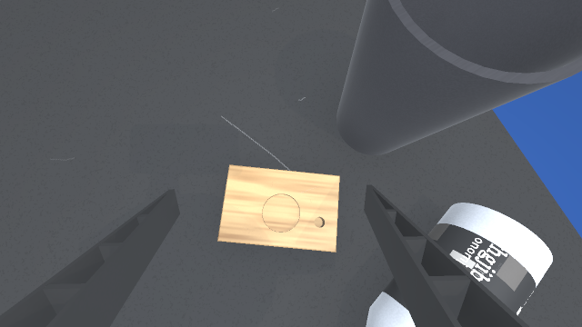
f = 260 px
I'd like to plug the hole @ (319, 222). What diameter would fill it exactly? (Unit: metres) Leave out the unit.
0.006
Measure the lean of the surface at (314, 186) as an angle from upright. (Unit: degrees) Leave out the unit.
90
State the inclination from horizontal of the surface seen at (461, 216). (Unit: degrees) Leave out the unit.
71
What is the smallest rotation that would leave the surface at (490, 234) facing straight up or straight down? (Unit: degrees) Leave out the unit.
34
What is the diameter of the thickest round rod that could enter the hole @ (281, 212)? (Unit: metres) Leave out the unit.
0.021
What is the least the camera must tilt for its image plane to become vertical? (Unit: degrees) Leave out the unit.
76
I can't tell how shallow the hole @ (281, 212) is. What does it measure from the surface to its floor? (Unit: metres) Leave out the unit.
0.004
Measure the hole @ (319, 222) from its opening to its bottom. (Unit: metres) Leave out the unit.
0.008
